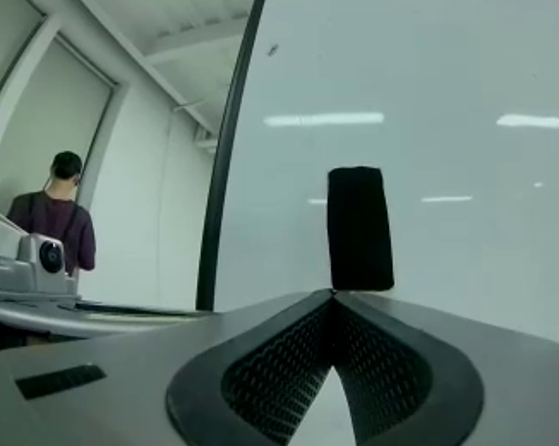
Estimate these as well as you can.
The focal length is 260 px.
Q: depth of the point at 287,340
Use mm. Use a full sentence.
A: The distance from the camera to the point at 287,340 is 88 millimetres.
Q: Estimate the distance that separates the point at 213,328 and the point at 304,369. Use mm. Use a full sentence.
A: The direct distance between the point at 213,328 and the point at 304,369 works out to 42 millimetres.
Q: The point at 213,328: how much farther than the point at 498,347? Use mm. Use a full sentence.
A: Measured from the camera, the point at 213,328 sits behind the point at 498,347 by 32 millimetres.
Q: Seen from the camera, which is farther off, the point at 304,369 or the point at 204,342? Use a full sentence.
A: Measured from the camera, the farther of the point at 304,369 and the point at 204,342 is the point at 304,369.
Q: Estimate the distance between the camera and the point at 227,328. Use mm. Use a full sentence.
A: The point at 227,328 is at a depth of 86 millimetres.
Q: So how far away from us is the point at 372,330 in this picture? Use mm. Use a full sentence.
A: The picture puts the point at 372,330 at a depth of 85 millimetres.
